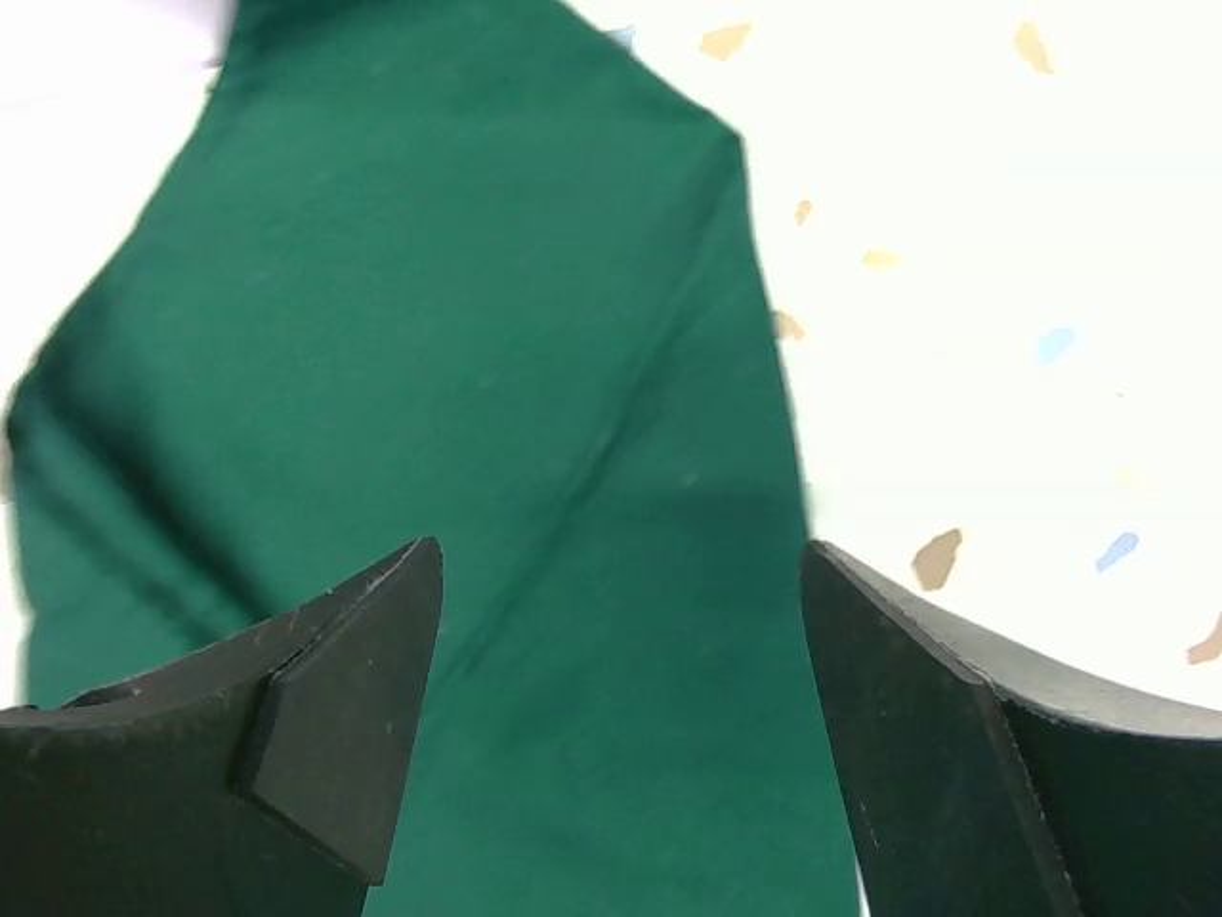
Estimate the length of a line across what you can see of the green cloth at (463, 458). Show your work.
Actual span ~ 23.0 cm
Edge pixels: (14, 458), (793, 458)
Span in the image = 793 - 14 = 779 px
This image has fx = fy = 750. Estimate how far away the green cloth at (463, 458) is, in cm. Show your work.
Depth = focal length * actual span / span in the image = 750 * 23.0 / 779 = 22.1 cm
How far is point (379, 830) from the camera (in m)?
0.112
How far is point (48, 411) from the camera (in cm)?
23.0
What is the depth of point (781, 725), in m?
0.210
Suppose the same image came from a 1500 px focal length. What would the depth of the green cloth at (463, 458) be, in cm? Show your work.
Depth = focal length * actual span / span in the image = 1500 * 23.0 / 779 = 44.3 cm
